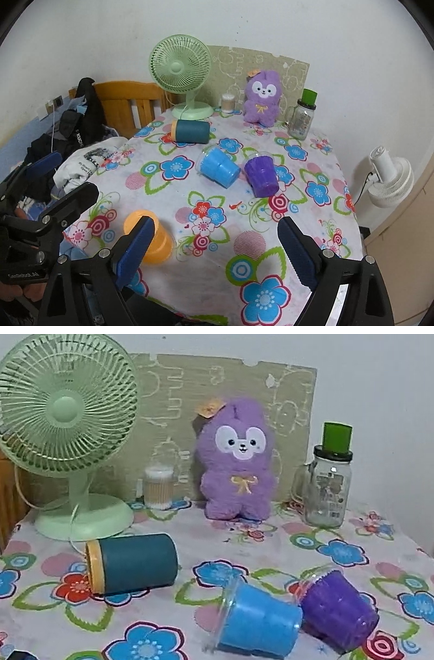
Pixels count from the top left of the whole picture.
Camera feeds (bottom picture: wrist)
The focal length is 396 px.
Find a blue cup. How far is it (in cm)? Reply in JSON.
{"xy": [257, 624], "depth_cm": 36.7}
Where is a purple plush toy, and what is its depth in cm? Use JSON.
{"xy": [238, 464], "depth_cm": 67.5}
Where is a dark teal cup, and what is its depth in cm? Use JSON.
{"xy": [132, 563], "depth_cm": 46.7}
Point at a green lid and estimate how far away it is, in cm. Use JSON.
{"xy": [337, 437], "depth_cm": 64.2}
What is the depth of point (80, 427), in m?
0.50
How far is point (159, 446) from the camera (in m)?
0.74
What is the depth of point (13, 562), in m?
0.53
